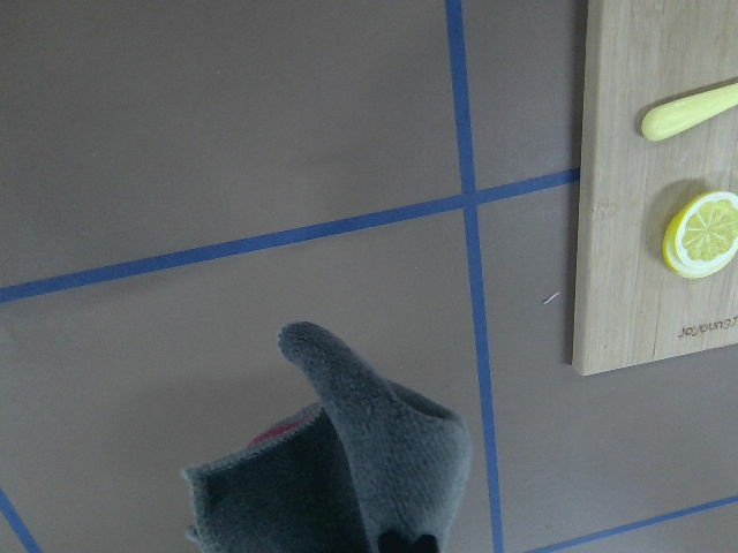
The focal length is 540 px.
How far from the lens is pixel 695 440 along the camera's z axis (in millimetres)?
523

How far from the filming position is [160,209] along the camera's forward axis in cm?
34.6

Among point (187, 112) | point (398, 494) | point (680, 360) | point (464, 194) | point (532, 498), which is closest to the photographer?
point (398, 494)

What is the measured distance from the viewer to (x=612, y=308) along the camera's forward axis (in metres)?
0.420

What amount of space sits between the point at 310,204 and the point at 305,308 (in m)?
0.078

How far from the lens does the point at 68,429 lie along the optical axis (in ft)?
1.314

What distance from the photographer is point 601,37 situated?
33.3cm

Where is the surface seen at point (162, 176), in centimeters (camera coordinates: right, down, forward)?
(-13.1, -6.5, 33.8)

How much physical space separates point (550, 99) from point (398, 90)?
0.104 metres

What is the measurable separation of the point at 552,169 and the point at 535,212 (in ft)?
0.106

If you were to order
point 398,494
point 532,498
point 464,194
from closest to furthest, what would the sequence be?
point 398,494, point 464,194, point 532,498

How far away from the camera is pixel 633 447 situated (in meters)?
0.512

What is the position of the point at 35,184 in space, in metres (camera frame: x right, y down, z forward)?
(-0.205, -0.058, 0.327)

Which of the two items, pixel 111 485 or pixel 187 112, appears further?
pixel 111 485

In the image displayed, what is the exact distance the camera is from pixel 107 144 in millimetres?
325

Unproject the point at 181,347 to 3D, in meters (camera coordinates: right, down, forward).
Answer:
(-0.136, 0.049, 0.389)

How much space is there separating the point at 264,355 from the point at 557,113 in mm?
270

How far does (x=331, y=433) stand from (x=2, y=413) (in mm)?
319

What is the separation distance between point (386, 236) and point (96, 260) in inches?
7.66

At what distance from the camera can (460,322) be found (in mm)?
420

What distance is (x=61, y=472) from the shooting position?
0.415 m

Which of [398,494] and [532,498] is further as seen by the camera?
[532,498]

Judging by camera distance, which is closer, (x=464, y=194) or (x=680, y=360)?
(x=464, y=194)
